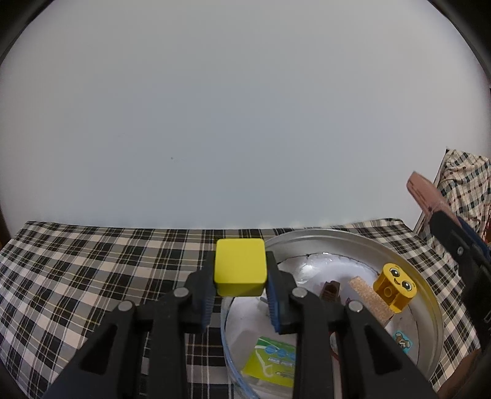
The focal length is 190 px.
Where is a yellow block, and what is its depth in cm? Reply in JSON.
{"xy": [239, 269], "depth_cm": 10.2}
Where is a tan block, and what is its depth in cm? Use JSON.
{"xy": [370, 299], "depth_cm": 15.7}
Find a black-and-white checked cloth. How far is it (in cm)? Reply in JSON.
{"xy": [92, 270], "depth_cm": 22.2}
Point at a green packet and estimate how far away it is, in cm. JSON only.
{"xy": [270, 361], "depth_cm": 12.0}
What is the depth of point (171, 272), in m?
0.25
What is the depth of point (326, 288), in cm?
21.2
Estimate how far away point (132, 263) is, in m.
0.26
